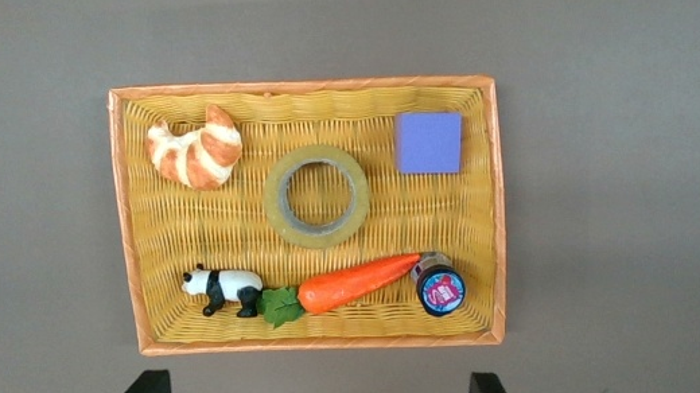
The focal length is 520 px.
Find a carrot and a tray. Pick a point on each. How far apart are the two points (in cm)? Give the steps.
Carrot: pixel (331, 290), depth ~ 58.1 cm
Tray: pixel (177, 228), depth ~ 59.9 cm
Gap in the image plane ~ 19.1 cm
Depth gap = 59.9 - 58.1 = 1.8 cm
Straight-line distance = sqrt(gap in the image plane**2 + depth gap**2) = sqrt(19.1**2 + 1.8**2) = 19.2 cm
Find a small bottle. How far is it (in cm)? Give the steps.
Position in the image: (436, 279)
Edges: (419, 295), (455, 272)
Size in pixels = sqrt((455 - 419)**2 + (295 - 272)**2) = 43 px
Real size ~ 4.3 cm
Distance from the camera = focal length * real size / size in pixels = 520 * 4.3 / 43 = 52.0 cm
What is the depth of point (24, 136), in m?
0.591
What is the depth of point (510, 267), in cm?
61.6
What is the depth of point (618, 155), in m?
0.601
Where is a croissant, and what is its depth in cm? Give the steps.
Position in the image: (197, 160)
Edges: (154, 167), (239, 137)
Size in pixels = sqrt((239 - 154)**2 + (167 - 137)**2) = 90 px
Real size ~ 9.7 cm
Distance from the camera = focal length * real size / size in pixels = 520 * 9.7 / 90 = 56.0 cm
